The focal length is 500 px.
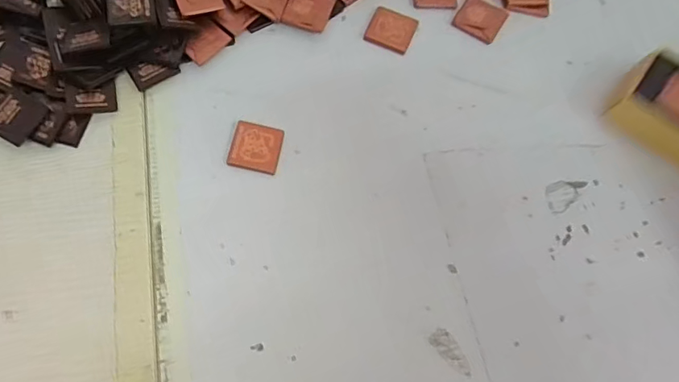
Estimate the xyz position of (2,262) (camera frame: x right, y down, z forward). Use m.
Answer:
(-0.212, 0.046, 0.292)

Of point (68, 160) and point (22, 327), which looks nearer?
point (22, 327)

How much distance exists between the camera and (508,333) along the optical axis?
33.5 cm

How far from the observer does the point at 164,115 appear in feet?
1.119

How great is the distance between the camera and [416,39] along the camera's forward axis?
39.4cm

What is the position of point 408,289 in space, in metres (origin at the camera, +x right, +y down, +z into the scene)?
(0.040, 0.060, 0.330)

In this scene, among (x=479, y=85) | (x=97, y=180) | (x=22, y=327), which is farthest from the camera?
(x=479, y=85)

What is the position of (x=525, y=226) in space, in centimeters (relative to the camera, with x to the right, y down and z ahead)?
(11.9, 2.2, 36.0)

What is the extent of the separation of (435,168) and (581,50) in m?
0.164

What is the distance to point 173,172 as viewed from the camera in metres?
0.329

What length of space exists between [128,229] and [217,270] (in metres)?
0.064

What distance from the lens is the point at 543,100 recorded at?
1.312 feet

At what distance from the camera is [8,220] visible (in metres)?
0.299

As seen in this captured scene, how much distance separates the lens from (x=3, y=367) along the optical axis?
0.277m

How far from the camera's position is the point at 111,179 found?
1.051ft

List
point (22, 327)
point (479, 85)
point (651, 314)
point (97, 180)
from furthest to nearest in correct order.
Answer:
point (479, 85), point (651, 314), point (97, 180), point (22, 327)

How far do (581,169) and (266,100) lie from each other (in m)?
0.223

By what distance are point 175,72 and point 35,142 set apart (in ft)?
0.359

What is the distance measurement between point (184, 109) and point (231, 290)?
0.131m

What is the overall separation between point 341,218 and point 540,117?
0.560 ft

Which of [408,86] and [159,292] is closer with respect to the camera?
[159,292]

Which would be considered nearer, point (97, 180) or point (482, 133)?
point (97, 180)

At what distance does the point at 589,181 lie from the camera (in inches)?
14.78
